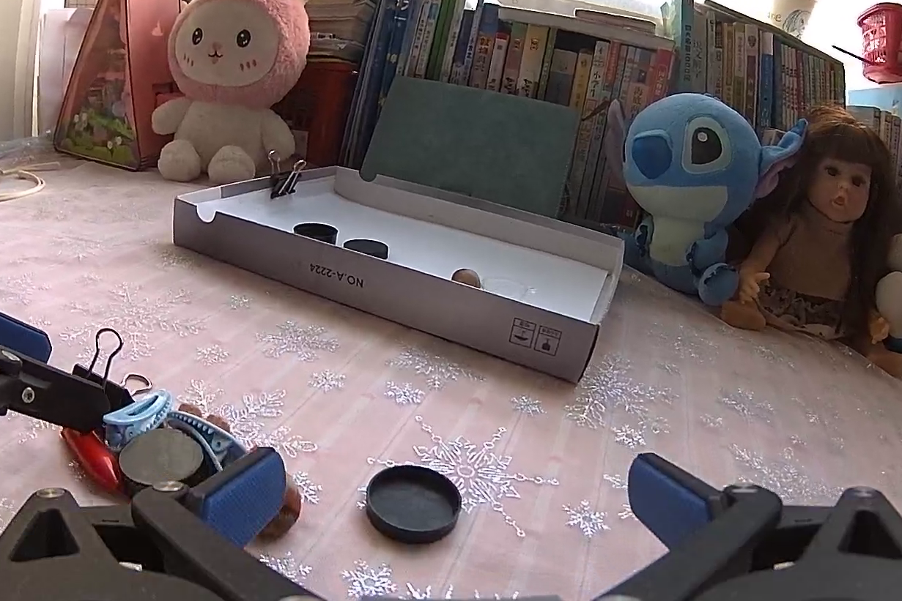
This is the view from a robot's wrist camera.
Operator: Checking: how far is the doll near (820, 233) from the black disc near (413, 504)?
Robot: 45.7 cm
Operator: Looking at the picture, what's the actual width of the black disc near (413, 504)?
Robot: 3.4 cm
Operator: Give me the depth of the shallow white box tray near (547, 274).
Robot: 43.9 cm
